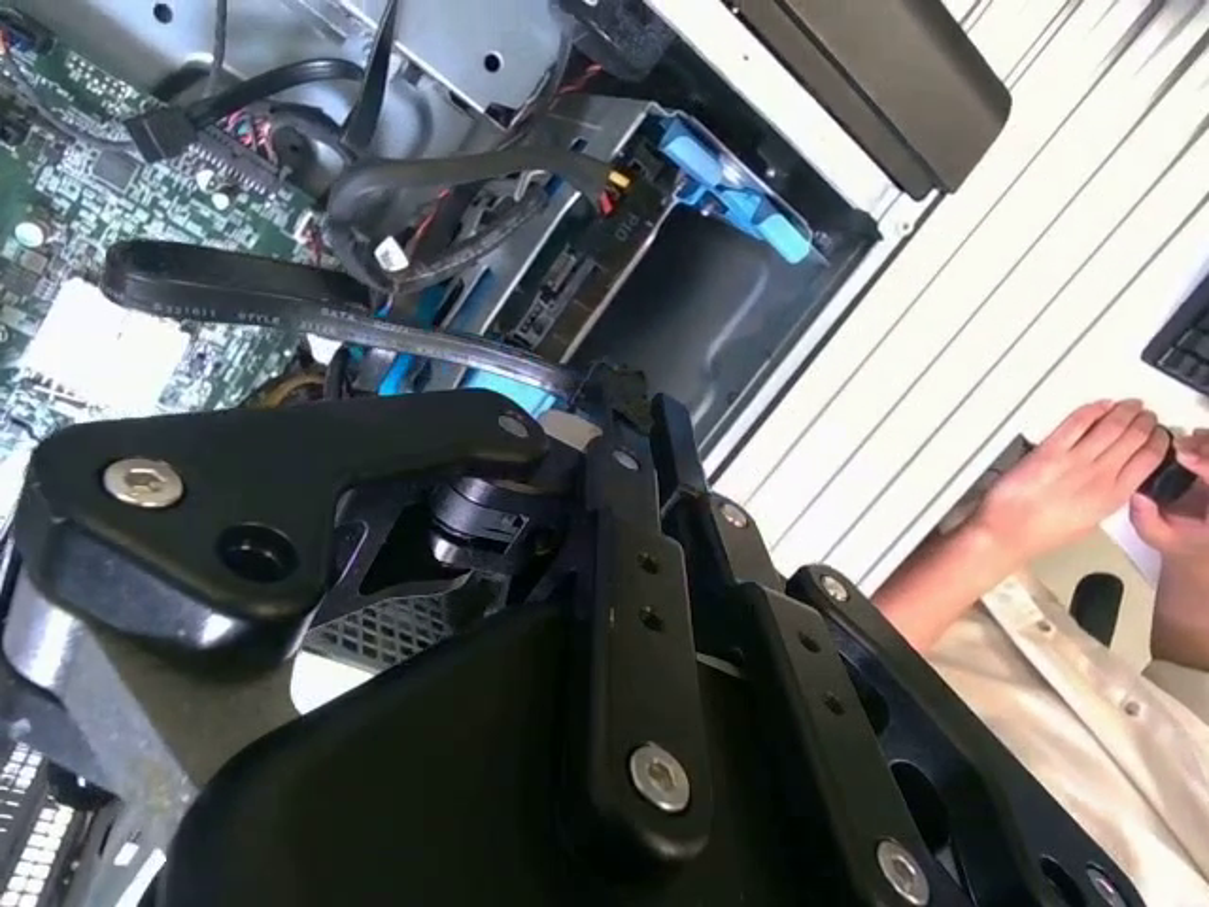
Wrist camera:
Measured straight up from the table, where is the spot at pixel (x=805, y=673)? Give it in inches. 10.9 inches
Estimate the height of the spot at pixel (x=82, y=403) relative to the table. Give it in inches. 0.7 inches
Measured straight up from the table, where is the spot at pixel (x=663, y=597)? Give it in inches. 10.4 inches
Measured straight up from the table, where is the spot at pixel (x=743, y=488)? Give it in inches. 0.0 inches
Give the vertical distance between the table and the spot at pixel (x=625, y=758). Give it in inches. 11.4 inches
